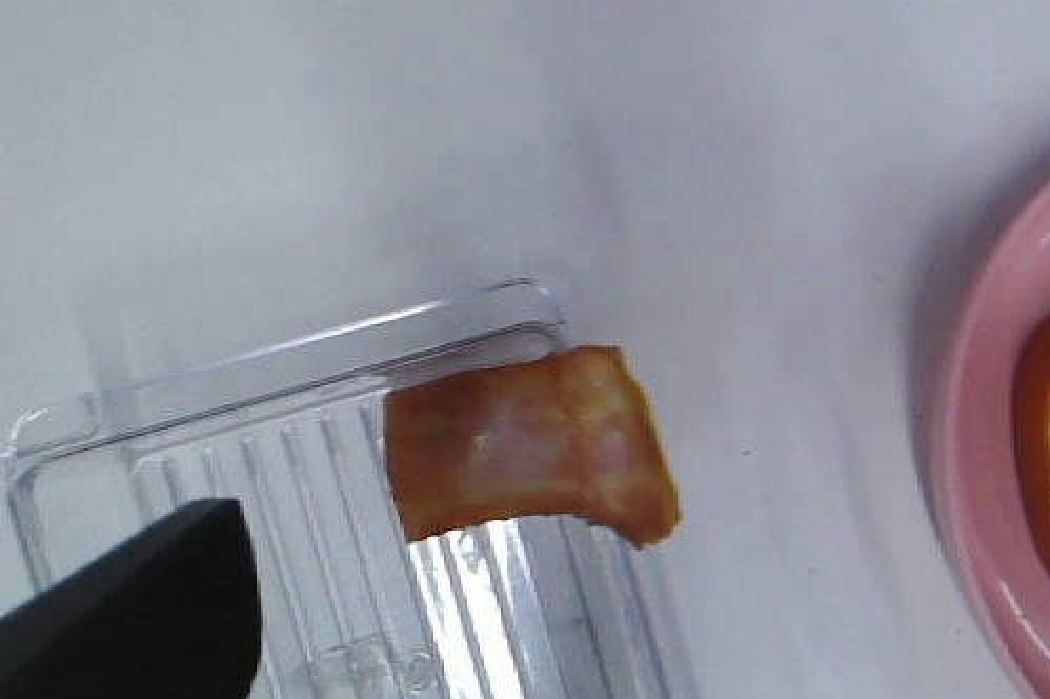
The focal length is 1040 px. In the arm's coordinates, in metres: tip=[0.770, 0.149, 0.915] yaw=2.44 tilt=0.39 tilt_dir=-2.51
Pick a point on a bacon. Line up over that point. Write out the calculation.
Bacon: pixel (550, 434)
Spot straight below the gripper: (611, 443)
Error right in the image ≈ -0.013 m
Error up in the image ≈ -0.006 m
Image right, in the arm's axes = (cos(yaw), sin(yaw)) = (cos(2.44), sin(2.44)) = (-0.764, 0.645)
Image up, in the arm's axes = (-sin(yaw), cos(yaw)) = (-0.645, -0.764)
Move = error right × image right + error up × image up = -0.013 × (-0.764, 0.645) + (-0.006) × (-0.645, -0.764) = (0.014, -0.004) m
Goal = tip + move = (0.770, 0.149) + (0.014, -0.004) = (0.784, 0.145) m
Distance to move = √(0.014² + (-0.004)²) = 0.015 m
Already lined up (within 0.02 m)? 0.015 < 0.02, so yes
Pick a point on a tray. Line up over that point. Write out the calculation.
Tray: pixel (459, 687)
Spot straight below the gripper: (611, 443)
Error right in the image ≈ -0.038 m
Error up in the image ≈ -0.079 m
Image right, in the arm's axes = (cos(yaw), sin(yaw)) = (cos(2.44), sin(2.44)) = (-0.764, 0.645)
Image up, in the arm's axes = (-sin(yaw), cos(yaw)) = (-0.645, -0.764)
Move = error right × image right + error up × image up = -0.038 × (-0.764, 0.645) + (-0.079) × (-0.645, -0.764) = (0.080, 0.036) m
Goal = tip + move = (0.770, 0.149) + (0.080, 0.036) = (0.850, 0.185) m
Distance to move = √(0.080² + 0.036²) = 0.088 m
Already lined up (within 0.02 m)? 0.088 ≥ 0.02, so no
